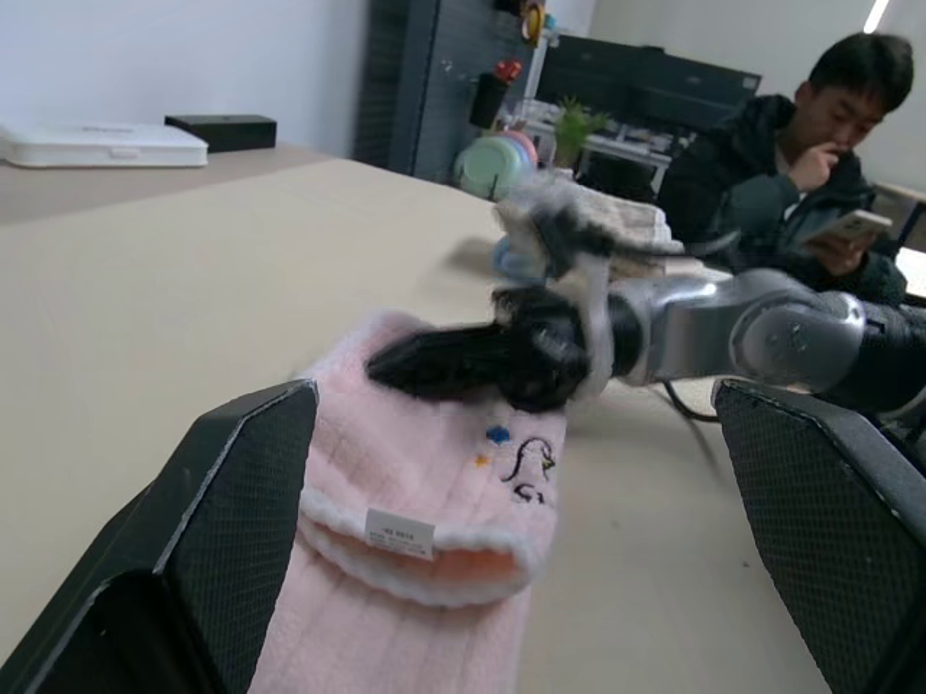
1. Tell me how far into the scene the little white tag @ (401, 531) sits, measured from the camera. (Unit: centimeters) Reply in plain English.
19.6 centimetres from the camera.
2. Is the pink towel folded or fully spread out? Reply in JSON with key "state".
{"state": "folded"}
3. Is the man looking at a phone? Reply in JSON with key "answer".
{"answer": "yes"}
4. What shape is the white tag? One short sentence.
The white tag is rectangular.
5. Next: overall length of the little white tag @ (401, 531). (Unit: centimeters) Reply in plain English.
About 2.4 centimetres.
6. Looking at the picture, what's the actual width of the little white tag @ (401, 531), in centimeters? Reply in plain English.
1.2 centimetres or so.
